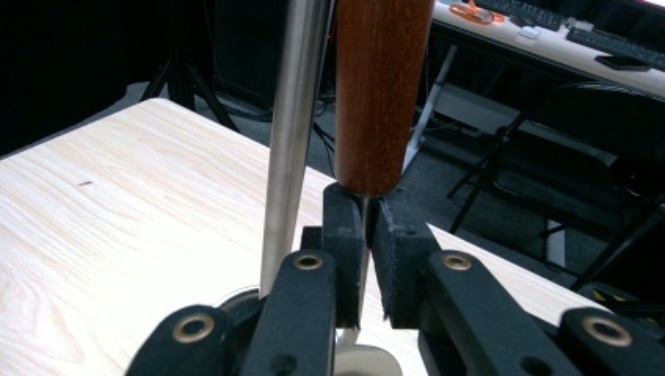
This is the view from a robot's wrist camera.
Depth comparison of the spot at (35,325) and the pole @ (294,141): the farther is the spot at (35,325).
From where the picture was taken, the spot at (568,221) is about 39.1 inches away.
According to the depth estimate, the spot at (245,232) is 17.1 inches from the camera.
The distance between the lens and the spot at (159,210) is 17.0 inches.
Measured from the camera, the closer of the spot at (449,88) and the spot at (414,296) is the spot at (414,296).
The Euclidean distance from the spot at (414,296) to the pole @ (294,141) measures 3.9 inches.
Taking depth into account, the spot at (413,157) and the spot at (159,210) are 61.0 inches apart.
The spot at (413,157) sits 71.8 inches from the camera.
